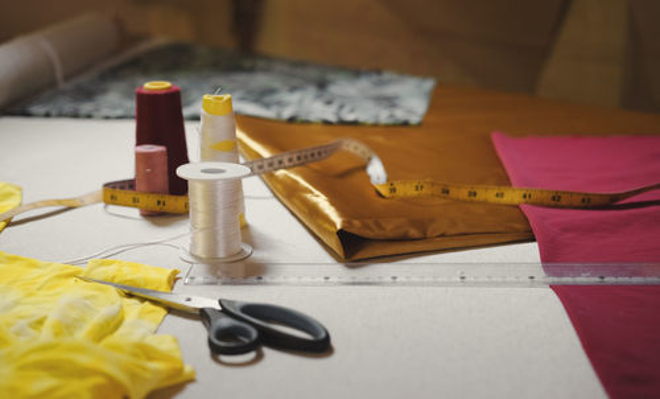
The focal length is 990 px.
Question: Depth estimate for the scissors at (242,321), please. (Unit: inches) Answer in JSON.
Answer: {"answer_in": 28.1}

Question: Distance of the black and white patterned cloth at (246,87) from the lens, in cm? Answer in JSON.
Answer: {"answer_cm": 148.6}

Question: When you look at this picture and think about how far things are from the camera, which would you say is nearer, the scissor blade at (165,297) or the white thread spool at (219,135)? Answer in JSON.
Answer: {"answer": "scissor blade"}

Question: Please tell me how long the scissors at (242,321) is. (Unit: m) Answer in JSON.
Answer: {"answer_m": 0.187}

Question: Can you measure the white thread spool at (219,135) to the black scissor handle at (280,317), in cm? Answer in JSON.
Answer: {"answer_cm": 23.3}

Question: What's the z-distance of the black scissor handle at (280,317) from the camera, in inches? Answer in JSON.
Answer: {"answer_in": 28.4}

